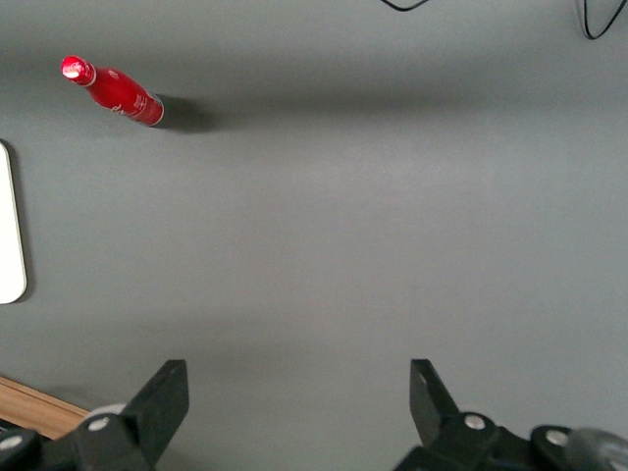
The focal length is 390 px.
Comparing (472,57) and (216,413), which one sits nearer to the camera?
(472,57)

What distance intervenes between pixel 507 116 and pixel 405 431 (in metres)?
0.540

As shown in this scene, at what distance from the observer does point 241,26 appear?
0.560m

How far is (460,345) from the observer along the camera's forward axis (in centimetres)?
63.7

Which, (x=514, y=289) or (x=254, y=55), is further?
(x=514, y=289)

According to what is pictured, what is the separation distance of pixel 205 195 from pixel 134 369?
302mm

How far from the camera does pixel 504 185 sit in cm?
60.5

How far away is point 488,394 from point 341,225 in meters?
0.378

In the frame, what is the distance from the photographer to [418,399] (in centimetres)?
13.0

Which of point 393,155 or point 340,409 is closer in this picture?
point 393,155

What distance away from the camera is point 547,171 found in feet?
1.990

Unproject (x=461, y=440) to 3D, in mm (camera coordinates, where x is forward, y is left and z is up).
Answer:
(96, -35, -51)

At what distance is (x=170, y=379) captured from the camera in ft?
0.419

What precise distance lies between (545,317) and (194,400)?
0.590 metres

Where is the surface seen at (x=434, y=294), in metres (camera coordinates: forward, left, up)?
(0.624, -0.183, -0.100)

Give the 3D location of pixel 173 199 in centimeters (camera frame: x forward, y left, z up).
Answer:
(58.9, 22.2, 5.0)

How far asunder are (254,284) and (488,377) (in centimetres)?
41.4

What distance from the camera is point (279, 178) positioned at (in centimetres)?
59.2

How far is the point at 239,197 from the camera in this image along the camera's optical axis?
0.593m

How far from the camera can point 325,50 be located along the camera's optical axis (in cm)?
57.0

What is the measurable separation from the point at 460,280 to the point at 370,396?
0.241 metres
